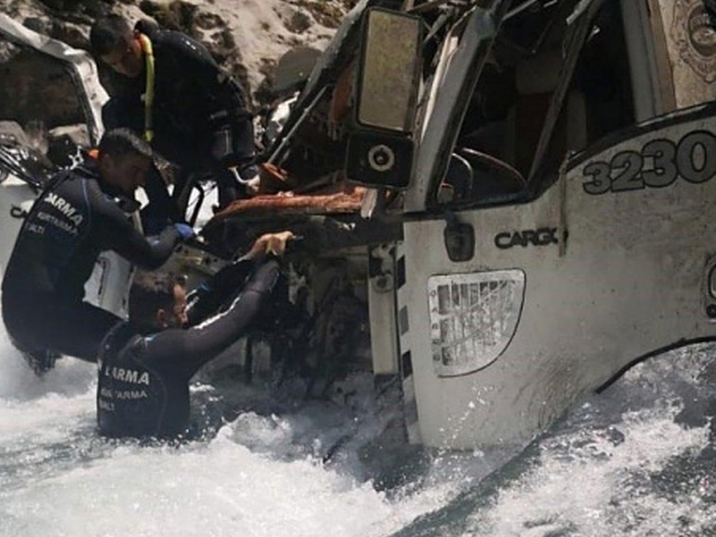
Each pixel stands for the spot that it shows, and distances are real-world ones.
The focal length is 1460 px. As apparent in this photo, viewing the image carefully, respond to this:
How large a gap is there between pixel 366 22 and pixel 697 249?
1.20 meters

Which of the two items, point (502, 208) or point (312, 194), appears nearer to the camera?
point (502, 208)

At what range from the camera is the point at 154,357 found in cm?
568

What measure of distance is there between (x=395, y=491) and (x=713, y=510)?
1.17 meters

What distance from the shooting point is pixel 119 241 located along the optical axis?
600 cm

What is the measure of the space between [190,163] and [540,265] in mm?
3161

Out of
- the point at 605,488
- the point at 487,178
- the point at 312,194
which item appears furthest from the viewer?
the point at 312,194

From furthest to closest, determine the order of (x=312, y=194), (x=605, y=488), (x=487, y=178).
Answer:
1. (x=312, y=194)
2. (x=487, y=178)
3. (x=605, y=488)

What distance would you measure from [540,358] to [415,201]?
2.19ft

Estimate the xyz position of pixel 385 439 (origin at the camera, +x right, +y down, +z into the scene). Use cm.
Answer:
(10, 63, 535)

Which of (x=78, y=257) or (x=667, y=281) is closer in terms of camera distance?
(x=667, y=281)

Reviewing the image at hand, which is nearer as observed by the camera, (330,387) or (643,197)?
(643,197)

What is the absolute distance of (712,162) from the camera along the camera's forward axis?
429cm

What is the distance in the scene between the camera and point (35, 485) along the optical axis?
519cm

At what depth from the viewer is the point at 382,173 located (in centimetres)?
454

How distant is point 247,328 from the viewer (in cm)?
584

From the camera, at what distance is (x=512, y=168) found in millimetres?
5133

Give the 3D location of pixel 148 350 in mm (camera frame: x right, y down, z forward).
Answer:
(-821, 322, 5688)

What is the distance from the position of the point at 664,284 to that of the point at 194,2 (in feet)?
28.5

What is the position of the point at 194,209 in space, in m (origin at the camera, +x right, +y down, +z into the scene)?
(-0.84, -0.30, 7.48)

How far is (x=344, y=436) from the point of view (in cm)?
558

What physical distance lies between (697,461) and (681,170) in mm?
879

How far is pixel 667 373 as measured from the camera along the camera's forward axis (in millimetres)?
5054
